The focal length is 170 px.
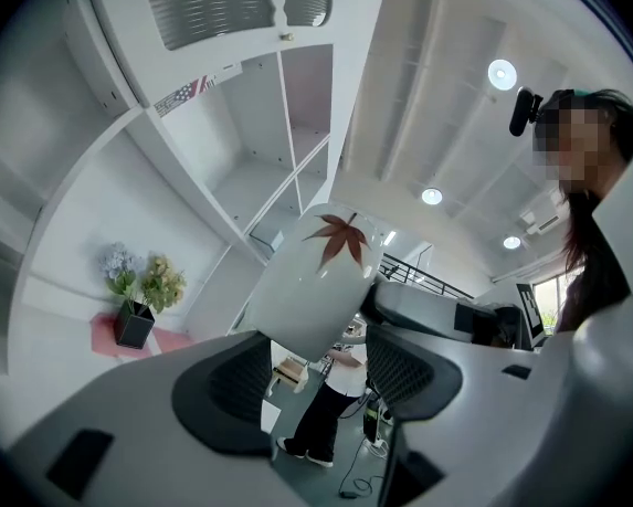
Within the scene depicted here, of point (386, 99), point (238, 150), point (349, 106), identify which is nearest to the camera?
point (238, 150)

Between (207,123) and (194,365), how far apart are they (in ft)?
2.156

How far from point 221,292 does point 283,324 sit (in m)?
0.777

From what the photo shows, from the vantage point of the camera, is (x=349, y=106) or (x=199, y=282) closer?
(x=199, y=282)

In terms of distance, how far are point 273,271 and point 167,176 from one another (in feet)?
1.656

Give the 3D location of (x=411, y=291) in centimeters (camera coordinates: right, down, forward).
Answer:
(6.7, 2.7, 10.8)

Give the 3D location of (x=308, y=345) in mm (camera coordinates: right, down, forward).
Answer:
(-4, 49, 82)

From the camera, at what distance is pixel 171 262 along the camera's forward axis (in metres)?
0.497

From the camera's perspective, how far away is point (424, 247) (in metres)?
5.817

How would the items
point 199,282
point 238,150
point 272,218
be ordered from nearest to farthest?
point 238,150 < point 199,282 < point 272,218

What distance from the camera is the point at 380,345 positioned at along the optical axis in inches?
3.01

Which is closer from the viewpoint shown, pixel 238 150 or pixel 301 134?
pixel 238 150

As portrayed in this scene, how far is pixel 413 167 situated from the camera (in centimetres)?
464.5

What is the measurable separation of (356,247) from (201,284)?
0.858 metres

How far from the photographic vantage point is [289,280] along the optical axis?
0.278 feet

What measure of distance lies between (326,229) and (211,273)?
33.27 inches

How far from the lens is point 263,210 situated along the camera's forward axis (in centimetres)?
54.1

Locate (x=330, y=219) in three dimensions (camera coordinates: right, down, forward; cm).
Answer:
(0.8, -2.0, 9.6)

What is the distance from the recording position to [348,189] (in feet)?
20.210

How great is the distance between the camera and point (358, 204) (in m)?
5.968

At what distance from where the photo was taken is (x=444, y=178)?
14.114 feet

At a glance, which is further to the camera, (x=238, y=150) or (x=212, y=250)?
(x=212, y=250)

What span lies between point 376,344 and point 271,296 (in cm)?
6.1
